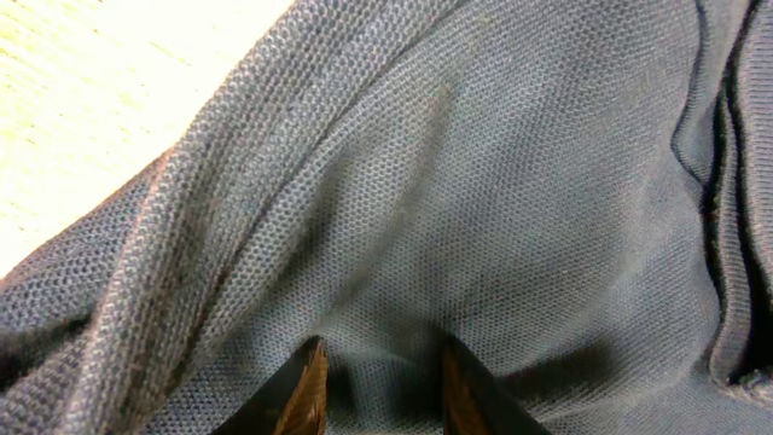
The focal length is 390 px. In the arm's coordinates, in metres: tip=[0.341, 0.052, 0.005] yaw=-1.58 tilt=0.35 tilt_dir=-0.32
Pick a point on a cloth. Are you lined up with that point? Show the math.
Cloth: at (474, 169)
Going straight down, the gripper lands at: (382, 353)
Offset right in the picture ≈ 0.021 m
Offset up in the picture ≈ 0.046 m
Picture right, in the arm's axes = (cos(yaw), sin(yaw)) = (cos(-1.58), sin(-1.58)) = (-0.009, -1.000)
Picture up, in the arm's axes = (-sin(yaw), cos(yaw)) = (1.000, -0.009)
Move = offset right * picture right + offset up * picture up = 0.021 * (-0.009, -1.000) + 0.046 * (1.000, -0.009) = (0.046, -0.021) m
Target = tip + move = (0.341, 0.052) + (0.046, -0.021) = (0.387, 0.031) m
Length of the move = sqrt(0.046^2 + (-0.021)^2) = 0.051 m
Lined up (within 0.02 m)? 0.051 >= 0.02, so no
